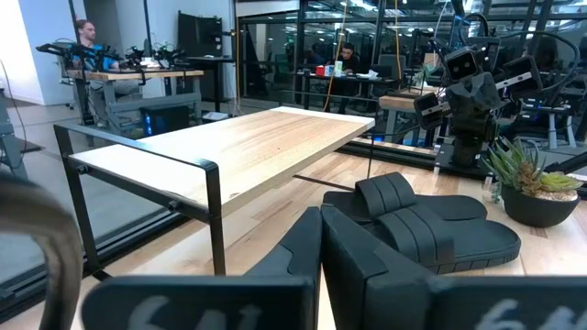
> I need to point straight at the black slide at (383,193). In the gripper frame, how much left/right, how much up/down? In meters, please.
The gripper should go 0.126 meters right and 0.141 meters down.
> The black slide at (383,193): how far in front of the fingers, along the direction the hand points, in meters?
0.325 meters in the pointing direction.
